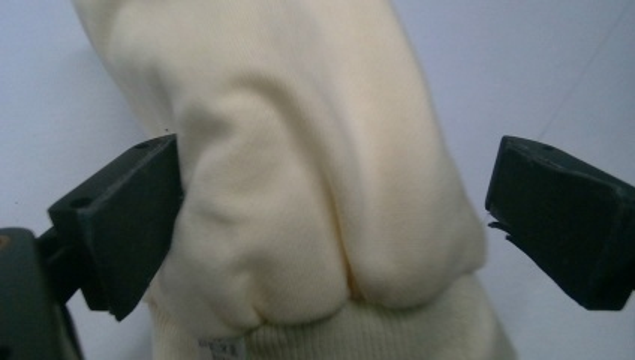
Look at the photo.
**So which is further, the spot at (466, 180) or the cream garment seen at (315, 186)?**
The spot at (466, 180).

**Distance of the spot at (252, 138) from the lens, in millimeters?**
63 mm.

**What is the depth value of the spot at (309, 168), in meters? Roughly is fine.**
0.07 m.

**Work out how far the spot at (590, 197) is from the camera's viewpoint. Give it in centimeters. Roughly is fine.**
6 cm.

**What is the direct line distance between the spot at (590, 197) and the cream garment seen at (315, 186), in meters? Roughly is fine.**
0.06 m.

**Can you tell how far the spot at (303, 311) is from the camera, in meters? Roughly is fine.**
0.06 m.

